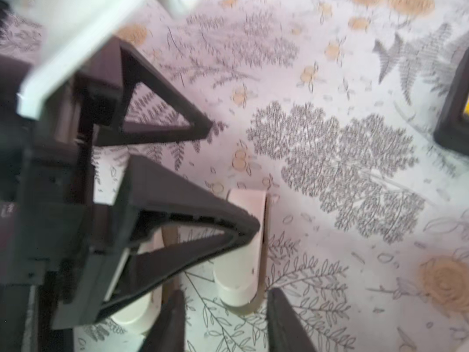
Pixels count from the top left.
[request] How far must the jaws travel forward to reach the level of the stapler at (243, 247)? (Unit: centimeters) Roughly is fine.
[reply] 5 centimeters or so.
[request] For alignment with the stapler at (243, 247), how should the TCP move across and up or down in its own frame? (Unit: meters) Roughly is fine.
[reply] Go 0.01 meters to the right and 0.03 meters down.
